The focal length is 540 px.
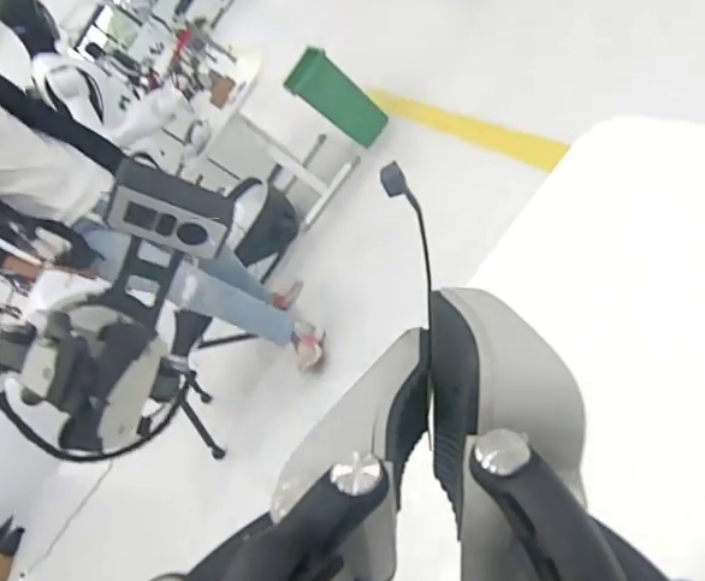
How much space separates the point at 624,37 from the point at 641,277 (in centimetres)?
160.5

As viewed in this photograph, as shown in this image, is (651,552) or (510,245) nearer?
(651,552)

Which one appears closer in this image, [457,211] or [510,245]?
[510,245]

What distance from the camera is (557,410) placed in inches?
3.55

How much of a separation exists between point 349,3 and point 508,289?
4462mm

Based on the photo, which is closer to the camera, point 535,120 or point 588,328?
point 588,328

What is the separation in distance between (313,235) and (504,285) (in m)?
2.349

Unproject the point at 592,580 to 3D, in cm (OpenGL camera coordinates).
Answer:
(3.0, -3.7, -6.2)

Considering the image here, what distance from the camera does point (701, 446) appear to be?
29.7 cm

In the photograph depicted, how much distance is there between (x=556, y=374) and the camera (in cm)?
9.5

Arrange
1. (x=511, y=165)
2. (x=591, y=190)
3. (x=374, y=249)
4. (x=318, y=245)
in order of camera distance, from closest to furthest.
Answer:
(x=591, y=190)
(x=511, y=165)
(x=374, y=249)
(x=318, y=245)

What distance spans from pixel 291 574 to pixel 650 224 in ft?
1.429

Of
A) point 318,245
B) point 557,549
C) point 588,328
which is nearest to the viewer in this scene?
point 557,549

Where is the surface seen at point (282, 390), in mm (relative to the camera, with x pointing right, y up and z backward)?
(-272, -431, -2302)

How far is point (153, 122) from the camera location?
2.650 m

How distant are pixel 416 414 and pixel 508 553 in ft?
0.124

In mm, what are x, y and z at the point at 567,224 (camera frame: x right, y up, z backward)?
(207, 61, -490)

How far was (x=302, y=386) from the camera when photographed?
86.05 inches

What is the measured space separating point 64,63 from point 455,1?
1.855 m

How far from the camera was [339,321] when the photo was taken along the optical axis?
7.229 ft

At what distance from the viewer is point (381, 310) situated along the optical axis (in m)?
1.992

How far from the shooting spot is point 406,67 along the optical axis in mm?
2936

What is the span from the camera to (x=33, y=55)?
8.480ft
